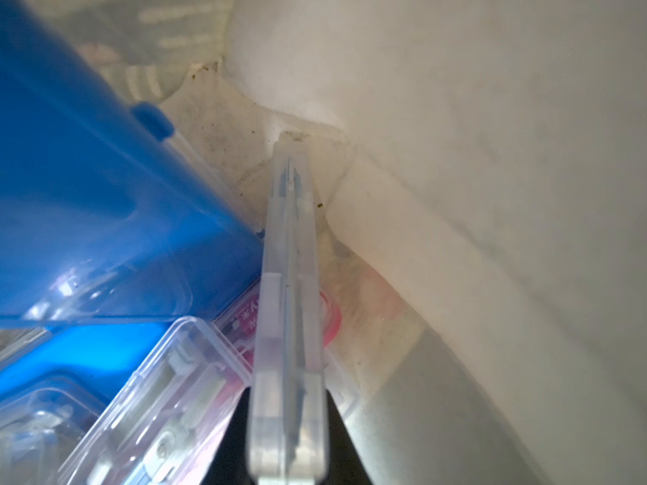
Can you tell how far the spot at pixel 602,363 is from the camera? A rough figure will do. -> Around 0.20 m
Can you tell how far the spot at pixel 587,260 is from the camera? A rough figure will do. -> Around 0.21 m
Can you tell how far the spot at pixel 533,207 is from the camera? A rough figure will do. -> Around 0.20 m
Can you tell how far the spot at pixel 380,424 is from the camera? A rough figure will do. -> Around 0.18 m
Can you tell how far the spot at pixel 602,129 is from the camera? A rough figure will do. -> Around 0.21 m
Can you tell how far the spot at pixel 406,344 is from the camera? A rough figure will do. -> Around 0.18 m
What's the range from the camera to the spot at pixel 511,386? A rough figure will do. -> Around 0.19 m
